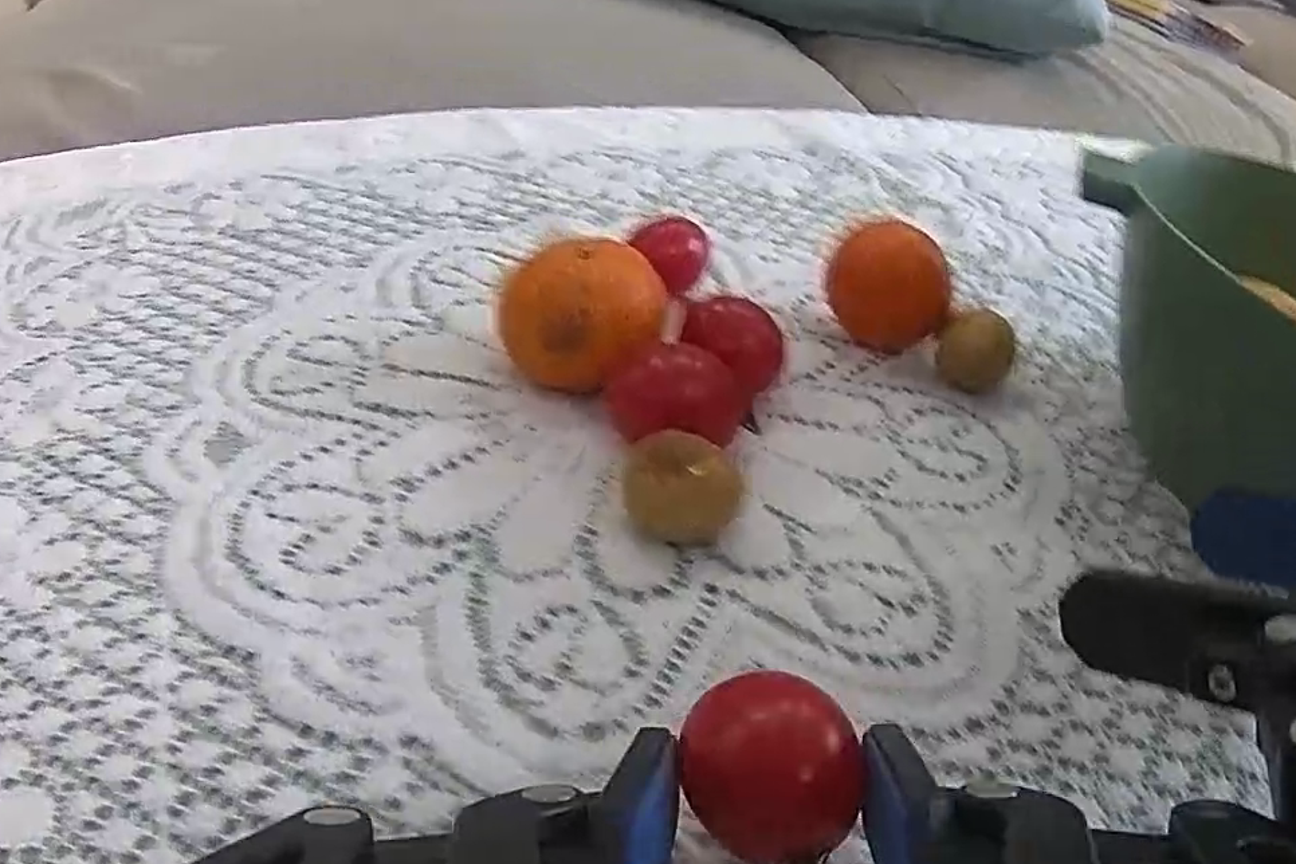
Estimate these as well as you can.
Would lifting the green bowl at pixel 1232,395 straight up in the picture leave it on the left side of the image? no
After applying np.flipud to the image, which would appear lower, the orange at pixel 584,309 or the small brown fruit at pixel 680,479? the orange
